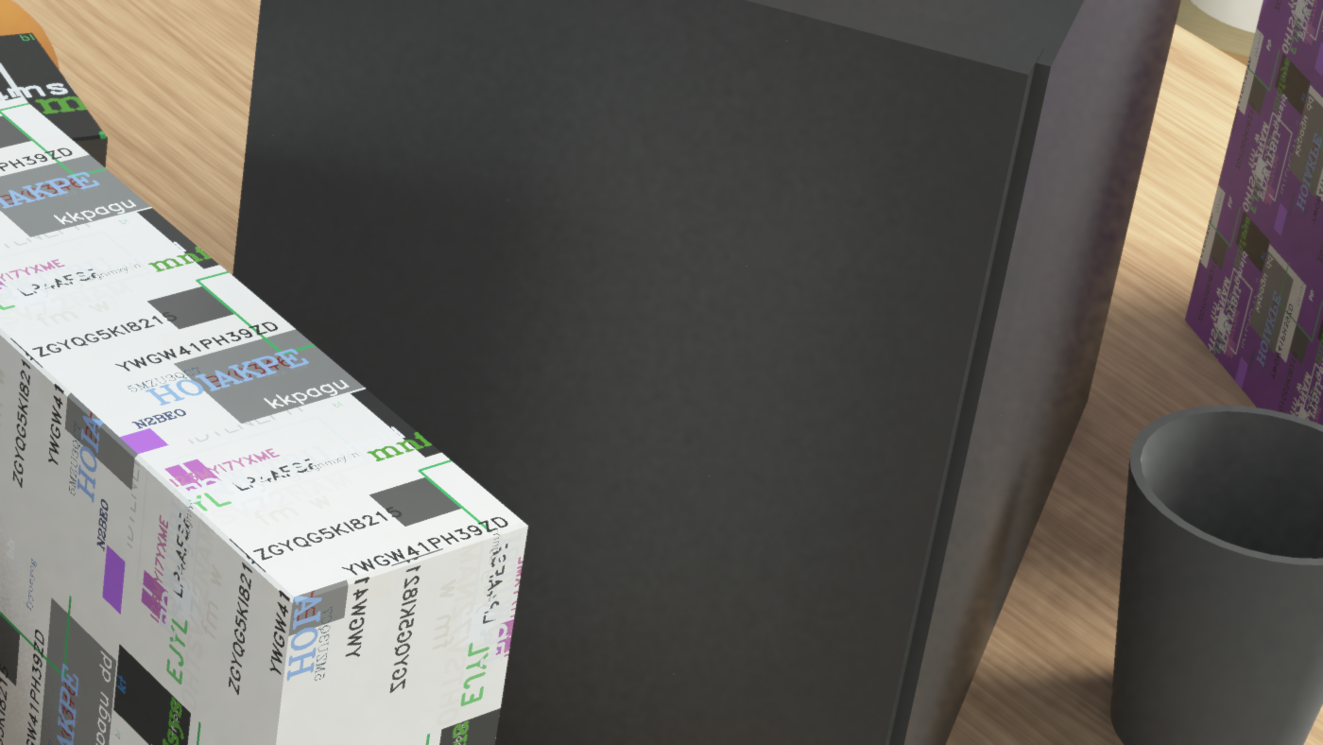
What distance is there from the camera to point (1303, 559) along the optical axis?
3.483 ft

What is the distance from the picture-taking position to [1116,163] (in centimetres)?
113.5

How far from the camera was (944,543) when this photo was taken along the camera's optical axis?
965 millimetres

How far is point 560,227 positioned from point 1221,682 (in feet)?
0.821

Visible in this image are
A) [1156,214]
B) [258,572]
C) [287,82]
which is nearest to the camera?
[258,572]

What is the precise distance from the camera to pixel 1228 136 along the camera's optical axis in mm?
1436

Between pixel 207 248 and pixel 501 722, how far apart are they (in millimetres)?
303

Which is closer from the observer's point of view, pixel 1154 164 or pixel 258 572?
pixel 258 572

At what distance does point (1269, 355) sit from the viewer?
1.272m

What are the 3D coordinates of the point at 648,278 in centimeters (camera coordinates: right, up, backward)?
(-0.3, 2.2, -94.4)

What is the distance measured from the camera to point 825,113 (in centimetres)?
91.1

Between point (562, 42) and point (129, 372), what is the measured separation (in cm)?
12.3

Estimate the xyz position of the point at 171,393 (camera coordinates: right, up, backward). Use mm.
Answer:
(-104, -5, -880)

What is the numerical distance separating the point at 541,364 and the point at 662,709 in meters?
0.096

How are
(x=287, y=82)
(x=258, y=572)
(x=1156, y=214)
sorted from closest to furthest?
1. (x=258, y=572)
2. (x=287, y=82)
3. (x=1156, y=214)

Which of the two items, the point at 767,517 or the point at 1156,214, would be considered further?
the point at 1156,214

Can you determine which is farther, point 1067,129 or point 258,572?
point 1067,129

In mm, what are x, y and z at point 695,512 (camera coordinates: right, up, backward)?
(8, -33, -971)

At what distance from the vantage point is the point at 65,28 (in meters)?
1.382

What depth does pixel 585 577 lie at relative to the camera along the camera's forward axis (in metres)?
0.989

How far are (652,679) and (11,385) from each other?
18.8cm

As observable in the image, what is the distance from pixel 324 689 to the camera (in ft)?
2.764

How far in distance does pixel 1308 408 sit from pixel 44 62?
392mm
